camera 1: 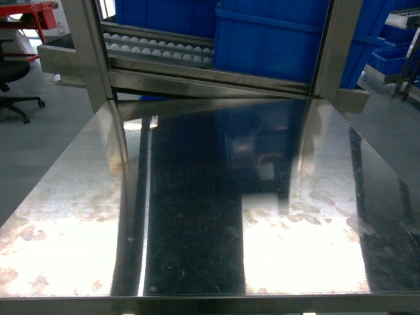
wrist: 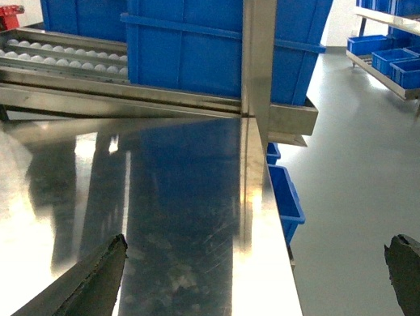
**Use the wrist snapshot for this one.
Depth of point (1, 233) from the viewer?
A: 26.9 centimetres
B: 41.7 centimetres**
B

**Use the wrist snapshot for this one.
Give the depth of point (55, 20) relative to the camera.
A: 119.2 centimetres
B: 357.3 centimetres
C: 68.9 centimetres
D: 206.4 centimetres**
A

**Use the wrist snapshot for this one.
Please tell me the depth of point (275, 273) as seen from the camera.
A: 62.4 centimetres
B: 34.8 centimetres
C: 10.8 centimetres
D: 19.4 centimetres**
B

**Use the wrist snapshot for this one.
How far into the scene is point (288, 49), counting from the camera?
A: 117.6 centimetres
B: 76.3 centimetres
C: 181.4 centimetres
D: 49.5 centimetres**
B

